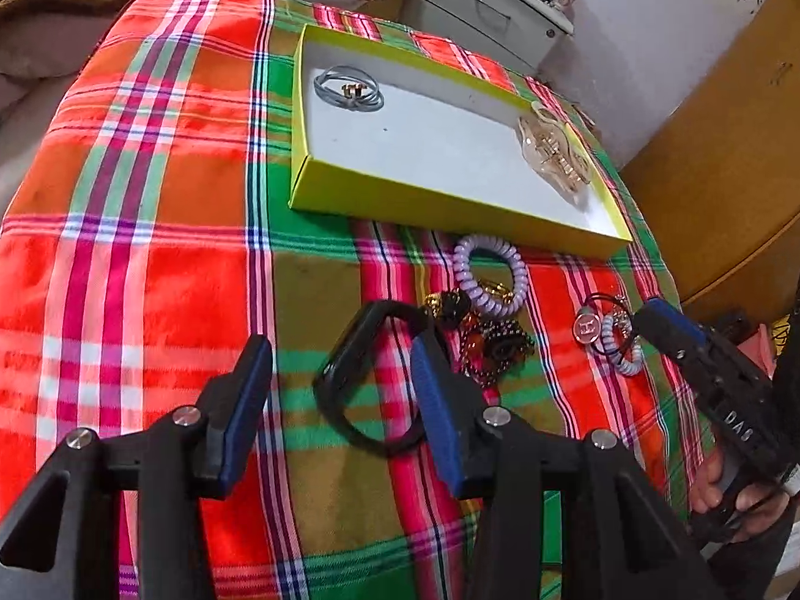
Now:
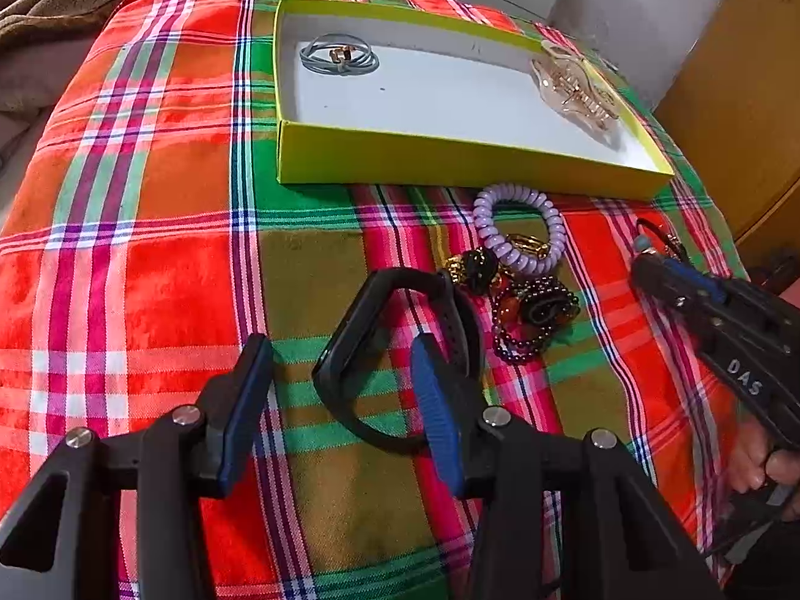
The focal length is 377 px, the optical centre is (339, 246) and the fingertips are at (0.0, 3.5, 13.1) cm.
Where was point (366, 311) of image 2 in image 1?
[366, 333]
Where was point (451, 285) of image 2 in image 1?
[432, 318]
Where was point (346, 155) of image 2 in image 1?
[353, 193]
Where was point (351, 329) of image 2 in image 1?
[353, 347]
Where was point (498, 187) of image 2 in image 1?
[476, 236]
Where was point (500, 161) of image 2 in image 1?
[480, 215]
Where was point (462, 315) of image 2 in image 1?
[441, 344]
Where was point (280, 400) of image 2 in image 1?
[281, 403]
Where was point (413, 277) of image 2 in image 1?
[402, 309]
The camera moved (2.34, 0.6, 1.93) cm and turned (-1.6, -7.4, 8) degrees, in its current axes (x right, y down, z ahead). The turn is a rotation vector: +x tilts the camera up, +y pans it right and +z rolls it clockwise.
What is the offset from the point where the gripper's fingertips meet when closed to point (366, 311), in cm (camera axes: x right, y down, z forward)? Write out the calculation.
Same point in image 1: (366, 333)
Lens distortion: small
Without the rotation = (366, 333) rotated by (1.6, 7.4, -8) degrees = (427, 316)
Parallax in x = 427 − 366 = 61 px
Pixels from centre = 427 − 339 = 88 px
Depth = (focal length × move right − pixels from centre × move ahead) ÷ parallax = (377 × 2.34 − 88 × 1.93) ÷ 61 = (882.18 − 169.84) ÷ 61 = 712.34 ÷ 61 = 11.7 cm
Right of the camera = (x − centre x) × depth ÷ focal length = (366 − 339) × 11.7 ÷ 377 = 0.8 cm
Down from the camera = (y − centre y) × depth ÷ focal length = (311 − 246) × 11.7 ÷ 377 = 2.0 cm
From the fingertips = (right, down, depth) − fingertips = (0.8, 2.0, 11.7) − (0.0, 3.5, 13.1) = (0.8, -1.5, -1.4) cm
Between the fingers? maybe
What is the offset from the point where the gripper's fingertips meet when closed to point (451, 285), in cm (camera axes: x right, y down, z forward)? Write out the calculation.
Same point in image 1: (432, 318)
Lens distortion: small
Without the rotation = (432, 318) rotated by (1.6, 7.4, -8) degrees = (494, 292)
Parallax in x = 494 − 451 = 43 px
Pixels from centre = 494 − 339 = 155 px
Depth = (focal length × move right − pixels from centre × move ahead) ÷ parallax = (377 × 2.34 − 155 × 1.93) ÷ 43 = (882.18 − 299.15) ÷ 43 = 583.03 ÷ 43 = 13.6 cm
Right of the camera ≈ 4.2 cm
Down from the camera ≈ 1.5 cm
From the fingertips = (right, down, depth) − fingertips = (4.2, 1.5, 13.6) − (0.0, 3.5, 13.1) = (4.2, -2.0, 0.5) cm
Between the fingers? no
